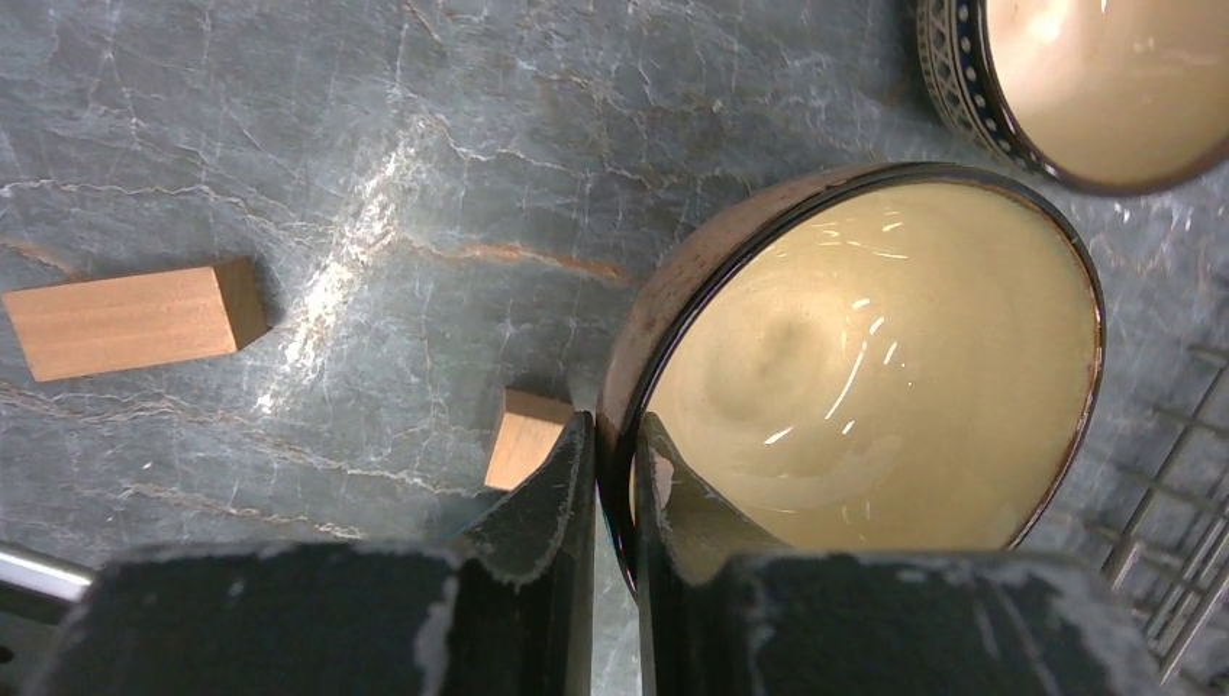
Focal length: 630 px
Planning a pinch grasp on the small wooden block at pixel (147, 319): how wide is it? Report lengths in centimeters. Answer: 2.4 centimeters
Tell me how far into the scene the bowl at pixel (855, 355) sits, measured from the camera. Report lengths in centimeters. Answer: 19.2 centimeters
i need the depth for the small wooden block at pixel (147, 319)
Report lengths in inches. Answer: 6.4 inches
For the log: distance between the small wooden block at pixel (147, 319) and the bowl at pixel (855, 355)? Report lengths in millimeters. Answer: 199 millimeters
